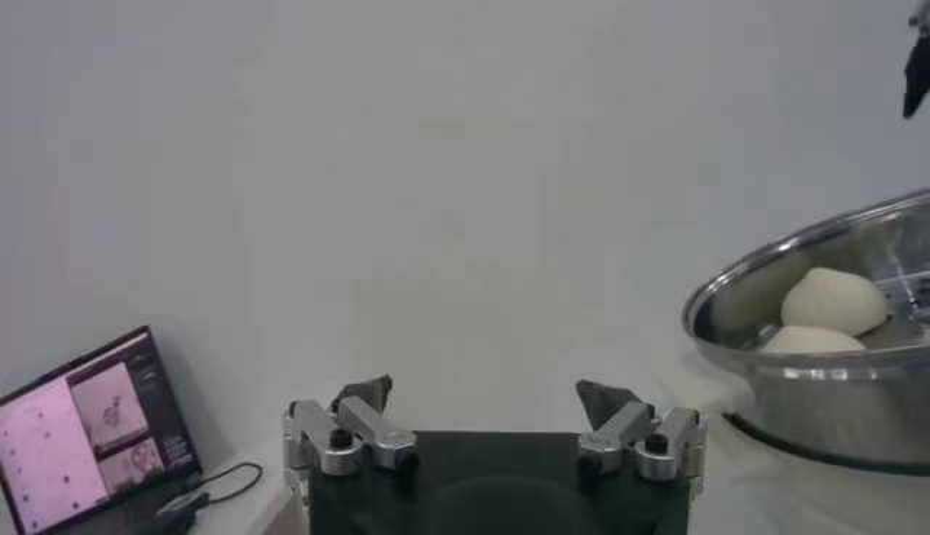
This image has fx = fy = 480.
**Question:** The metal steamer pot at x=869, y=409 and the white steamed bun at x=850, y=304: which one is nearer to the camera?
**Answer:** the metal steamer pot

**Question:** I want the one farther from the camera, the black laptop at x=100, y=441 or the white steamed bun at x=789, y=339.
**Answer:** the black laptop

